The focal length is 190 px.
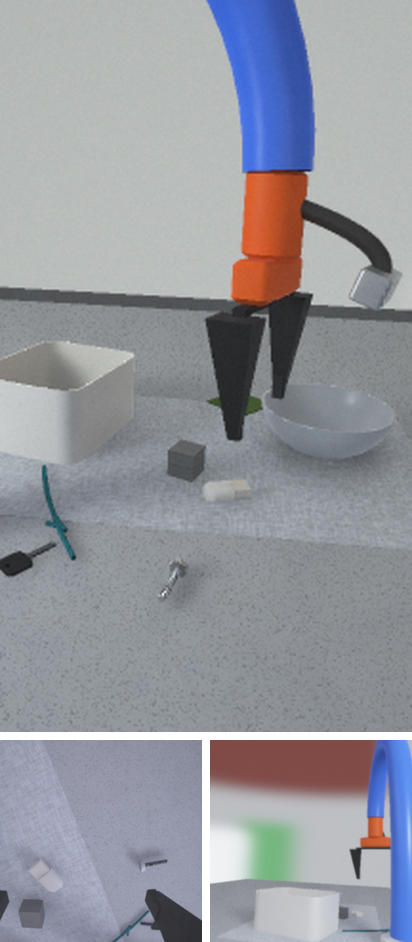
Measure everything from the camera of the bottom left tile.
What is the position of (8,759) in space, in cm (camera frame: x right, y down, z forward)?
(-10.7, -9.8, 18.5)

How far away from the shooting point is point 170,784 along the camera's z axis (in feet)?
0.730

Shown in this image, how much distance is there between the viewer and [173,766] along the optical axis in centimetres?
21.6

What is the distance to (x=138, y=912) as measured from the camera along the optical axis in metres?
0.276

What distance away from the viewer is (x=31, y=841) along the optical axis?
0.718 feet

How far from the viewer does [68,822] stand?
0.219 m

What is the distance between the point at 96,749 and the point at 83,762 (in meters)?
0.022

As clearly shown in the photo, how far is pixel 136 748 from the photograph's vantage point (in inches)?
8.01

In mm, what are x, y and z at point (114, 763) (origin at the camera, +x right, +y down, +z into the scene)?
(17, -91, 206)

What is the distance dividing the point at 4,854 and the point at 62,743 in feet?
0.515

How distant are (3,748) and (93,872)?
19.5 centimetres

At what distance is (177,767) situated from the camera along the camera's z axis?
21.7 cm

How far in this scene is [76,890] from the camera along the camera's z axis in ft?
0.813

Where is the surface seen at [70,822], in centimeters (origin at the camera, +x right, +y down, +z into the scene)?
(-3.6, -2.3, 21.9)

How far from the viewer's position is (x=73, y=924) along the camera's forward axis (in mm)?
266
